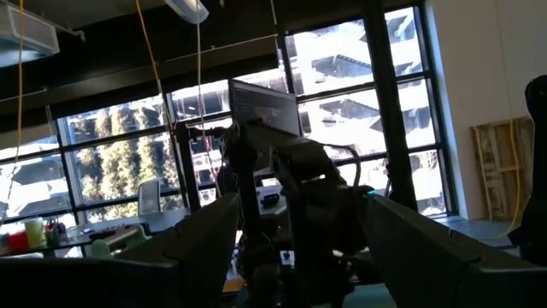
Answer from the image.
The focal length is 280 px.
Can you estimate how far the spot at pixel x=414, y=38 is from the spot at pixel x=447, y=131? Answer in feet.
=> approximately 3.6 ft
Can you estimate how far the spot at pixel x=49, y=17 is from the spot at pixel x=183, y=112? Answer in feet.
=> approximately 5.7 ft
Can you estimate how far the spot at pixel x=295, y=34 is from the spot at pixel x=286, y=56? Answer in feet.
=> approximately 0.9 ft
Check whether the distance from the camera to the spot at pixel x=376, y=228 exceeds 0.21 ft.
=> yes
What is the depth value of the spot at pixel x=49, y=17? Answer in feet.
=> approximately 10.0 ft
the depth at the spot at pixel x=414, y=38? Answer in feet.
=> approximately 10.1 ft
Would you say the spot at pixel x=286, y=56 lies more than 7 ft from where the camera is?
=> yes
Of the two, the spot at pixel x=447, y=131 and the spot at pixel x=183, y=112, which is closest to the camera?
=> the spot at pixel x=447, y=131
